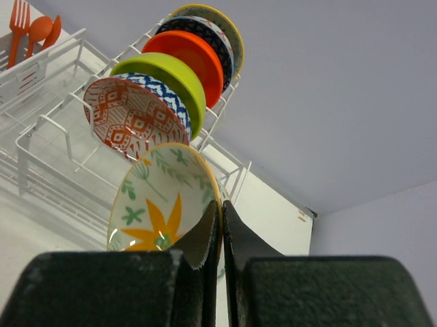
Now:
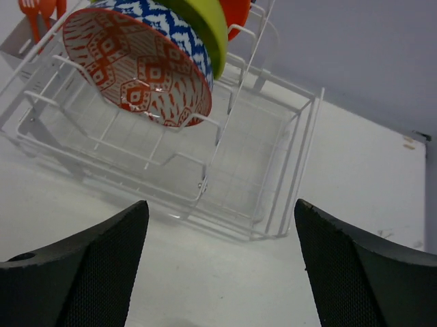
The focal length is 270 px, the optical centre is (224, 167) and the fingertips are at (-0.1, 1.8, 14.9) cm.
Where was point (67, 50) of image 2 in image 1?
[85, 93]
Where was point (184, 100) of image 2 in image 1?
[157, 150]
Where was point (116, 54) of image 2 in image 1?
[115, 102]
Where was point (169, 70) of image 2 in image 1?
[151, 125]
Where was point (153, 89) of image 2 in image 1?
[133, 135]
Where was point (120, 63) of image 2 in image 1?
[115, 109]
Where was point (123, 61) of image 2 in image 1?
[118, 109]
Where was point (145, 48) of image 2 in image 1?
[138, 104]
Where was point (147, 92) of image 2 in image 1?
[128, 136]
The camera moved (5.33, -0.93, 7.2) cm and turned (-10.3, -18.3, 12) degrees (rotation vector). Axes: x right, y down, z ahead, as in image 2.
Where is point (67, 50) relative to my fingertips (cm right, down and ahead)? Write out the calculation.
Same point in image 1: (85, 93)
Lens distortion: small
With the camera's turn undone = (85, 93) rotated by (10.3, 18.3, -12) degrees = (161, 70)
Parallax in x = 161 - 67 = 94 px
Pixels from centre = 161 - 224 = -63 px
Depth = (focal length * move right - pixels from centre * move ahead) / parallax = (270 * 5.33 - (-63) * 7.2) / 94 = (1439.1 - (-453.6)) / 94 = 1892.7 / 94 = 20.1 cm
Right of the camera ≈ -11.9 cm
Down from the camera ≈ -8.9 cm
Offset = (right, down, depth) - fingertips = (-11.9, -8.9, 20.1) - (-0.1, 1.8, 14.9) = (-11.8, -10.7, 5.2) cm
Between the fingers? no
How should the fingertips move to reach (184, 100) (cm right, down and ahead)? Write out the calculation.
Same point in image 1: (157, 150)
Lens distortion: small
With the camera's turn undone = (157, 150) rotated by (10.3, 18.3, -12) degrees = (236, 107)
Parallax in x = 236 - 184 = 52 px
Pixels from centre = 236 - 224 = 12 px
Depth = (focal length * move right - pixels from centre * move ahead) / parallax = (270 * 5.33 - 12 * 7.2) / 52 = (1439.1 - 86.4) / 52 = 1352.7 / 52 = 26.0 cm
Right of the camera = (x - centre x) * depth / focal length = (184 - 224) * 26.0 / 270 = -3.9 cm
Down from the camera = (y - centre y) * depth / focal length = (100 - 167) * 26.0 / 270 = -6.5 cm
Offset = (right, down, depth) - fingertips = (-3.9, -6.5, 26.0) - (-0.1, 1.8, 14.9) = (-3.8, -8.3, 11.1) cm
Between the fingers? no
